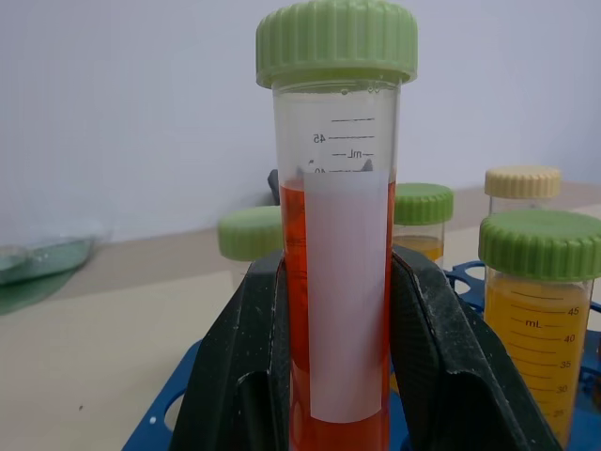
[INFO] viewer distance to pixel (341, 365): 8 cm
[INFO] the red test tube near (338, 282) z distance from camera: 8 cm
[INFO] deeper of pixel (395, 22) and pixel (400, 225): pixel (400, 225)
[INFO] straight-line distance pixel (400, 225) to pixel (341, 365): 9 cm
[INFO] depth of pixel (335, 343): 8 cm
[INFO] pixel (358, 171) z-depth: 7 cm
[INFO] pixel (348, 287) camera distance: 8 cm
